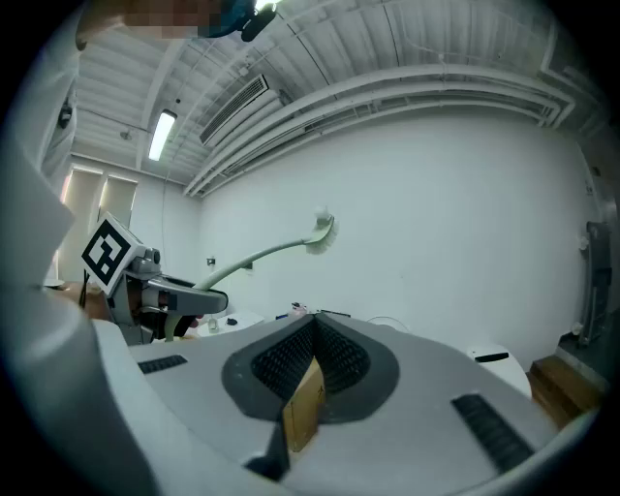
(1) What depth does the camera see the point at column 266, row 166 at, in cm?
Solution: 192 cm
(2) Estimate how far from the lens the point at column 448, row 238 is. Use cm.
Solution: 85 cm
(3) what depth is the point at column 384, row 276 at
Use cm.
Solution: 106 cm
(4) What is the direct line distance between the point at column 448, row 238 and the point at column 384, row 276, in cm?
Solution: 56 cm
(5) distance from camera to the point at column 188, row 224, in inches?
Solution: 109 in
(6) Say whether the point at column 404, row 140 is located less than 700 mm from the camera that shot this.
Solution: no
